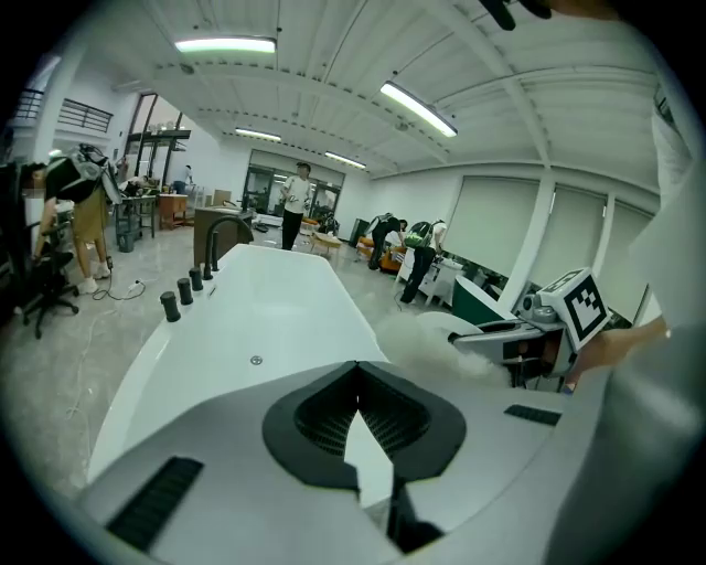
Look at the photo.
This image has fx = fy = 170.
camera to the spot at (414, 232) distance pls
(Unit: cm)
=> 209 cm
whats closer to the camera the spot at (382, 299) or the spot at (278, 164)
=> the spot at (382, 299)
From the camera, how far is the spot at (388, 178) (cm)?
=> 480 cm
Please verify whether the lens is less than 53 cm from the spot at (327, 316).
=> no
